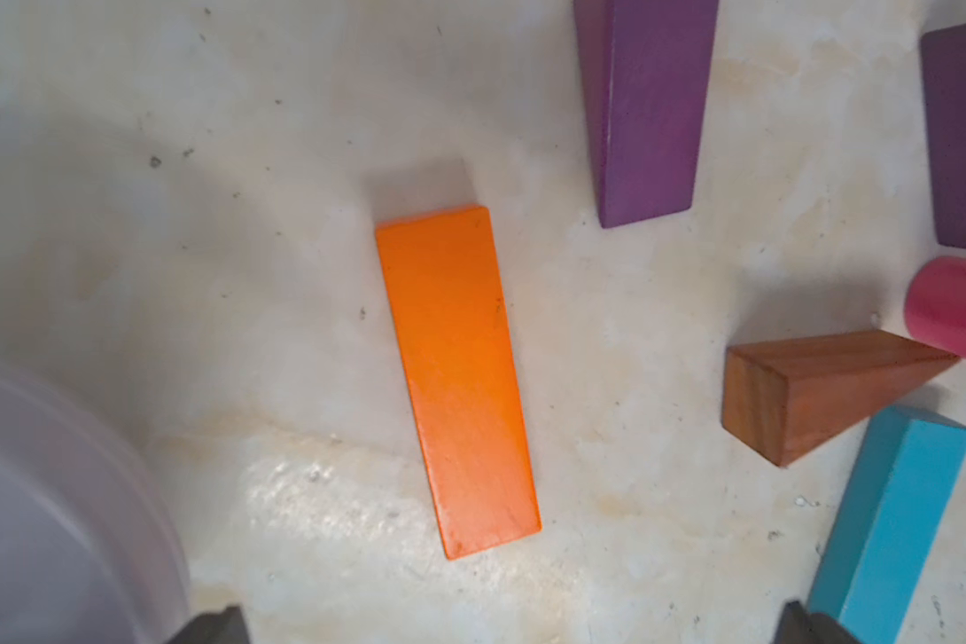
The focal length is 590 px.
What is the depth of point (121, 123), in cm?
14.0
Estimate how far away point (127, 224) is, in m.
0.144
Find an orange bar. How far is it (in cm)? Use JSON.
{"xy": [440, 249], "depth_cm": 15.0}
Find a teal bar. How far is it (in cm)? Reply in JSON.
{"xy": [913, 452], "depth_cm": 19.8}
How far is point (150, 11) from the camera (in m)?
0.137
